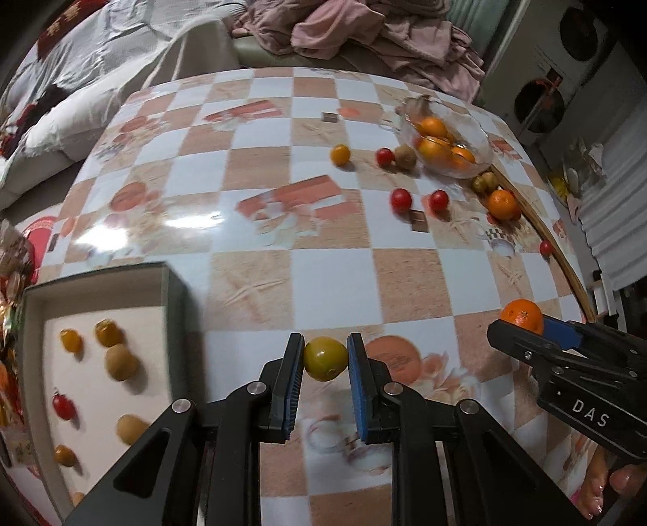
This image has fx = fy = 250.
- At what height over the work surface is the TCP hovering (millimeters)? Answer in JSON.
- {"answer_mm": 42}
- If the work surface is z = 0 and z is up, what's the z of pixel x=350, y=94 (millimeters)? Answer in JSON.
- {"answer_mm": 0}
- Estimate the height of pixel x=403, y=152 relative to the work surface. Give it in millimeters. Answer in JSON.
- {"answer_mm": 20}
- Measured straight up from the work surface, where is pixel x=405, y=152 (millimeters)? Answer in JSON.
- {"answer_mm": 21}
